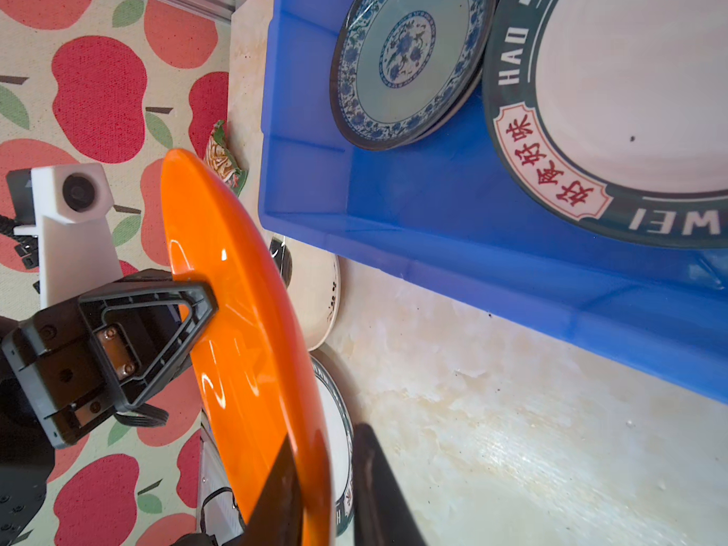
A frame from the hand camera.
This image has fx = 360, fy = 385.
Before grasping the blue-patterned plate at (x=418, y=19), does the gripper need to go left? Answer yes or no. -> No.
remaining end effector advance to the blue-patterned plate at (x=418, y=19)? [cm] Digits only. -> 25.1
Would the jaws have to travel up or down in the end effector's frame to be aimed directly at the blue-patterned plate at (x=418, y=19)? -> up
